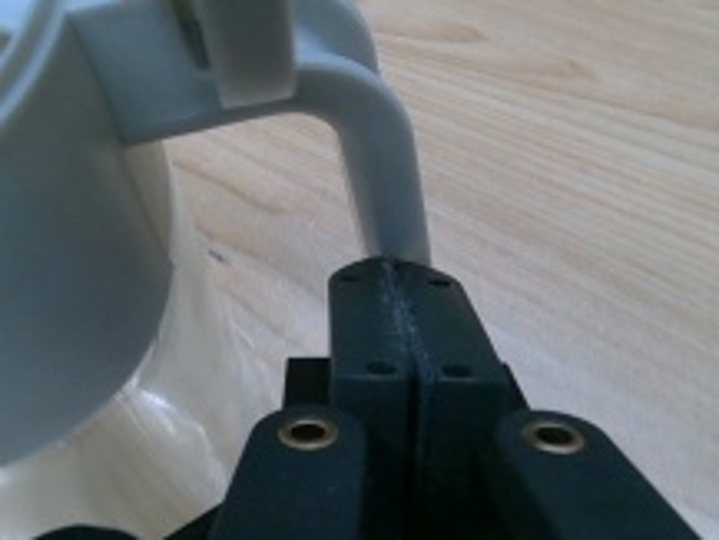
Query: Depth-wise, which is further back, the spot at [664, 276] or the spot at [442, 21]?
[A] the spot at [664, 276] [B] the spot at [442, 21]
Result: B
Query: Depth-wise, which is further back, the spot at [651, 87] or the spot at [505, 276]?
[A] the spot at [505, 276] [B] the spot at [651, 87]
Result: B
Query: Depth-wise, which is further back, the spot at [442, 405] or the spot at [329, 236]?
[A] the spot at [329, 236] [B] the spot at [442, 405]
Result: A
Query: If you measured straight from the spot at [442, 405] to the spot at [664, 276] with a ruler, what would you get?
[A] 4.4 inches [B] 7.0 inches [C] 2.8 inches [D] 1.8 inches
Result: A
